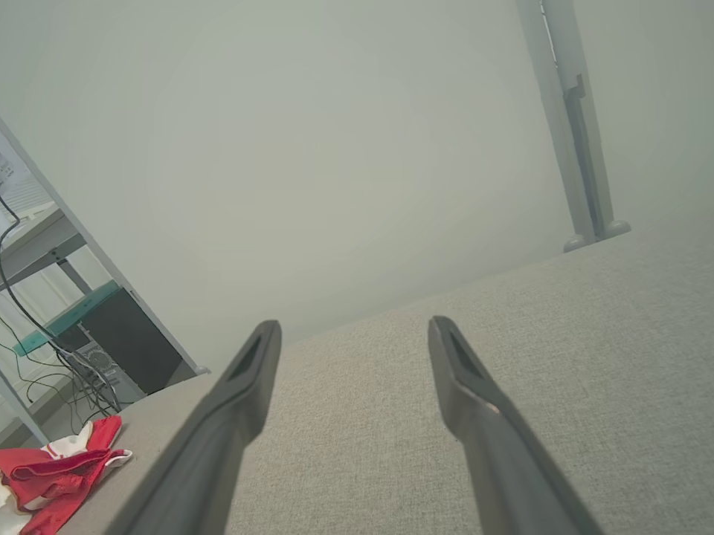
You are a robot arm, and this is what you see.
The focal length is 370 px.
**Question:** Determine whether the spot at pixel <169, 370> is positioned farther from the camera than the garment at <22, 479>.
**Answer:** yes

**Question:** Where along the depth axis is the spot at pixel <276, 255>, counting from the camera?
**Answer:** around 78.3 cm

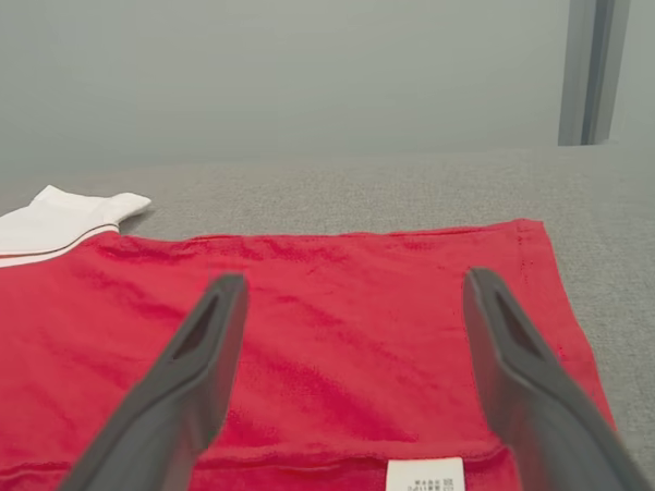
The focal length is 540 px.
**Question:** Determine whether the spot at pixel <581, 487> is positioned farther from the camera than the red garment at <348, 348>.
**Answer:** no

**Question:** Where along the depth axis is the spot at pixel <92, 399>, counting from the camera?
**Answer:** around 24.1 cm

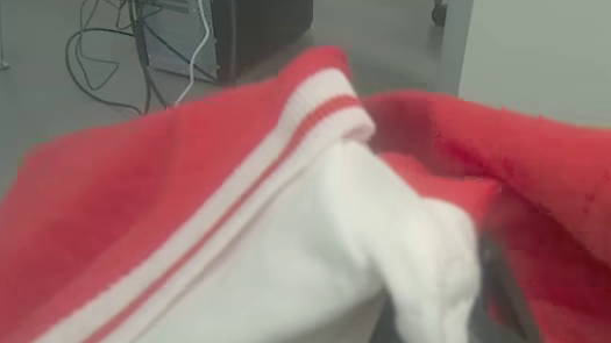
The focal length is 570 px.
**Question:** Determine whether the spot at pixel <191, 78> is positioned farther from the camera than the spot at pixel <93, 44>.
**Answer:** no

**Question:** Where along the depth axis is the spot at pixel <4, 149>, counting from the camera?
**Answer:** around 120.9 cm

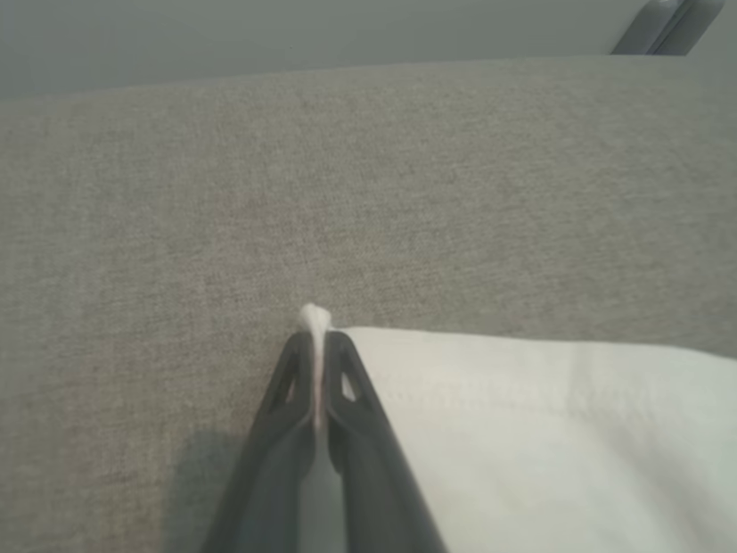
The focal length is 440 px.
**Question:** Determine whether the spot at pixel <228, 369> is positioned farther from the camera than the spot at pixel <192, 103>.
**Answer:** no

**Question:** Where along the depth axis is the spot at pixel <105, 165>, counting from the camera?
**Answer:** around 12.1 cm

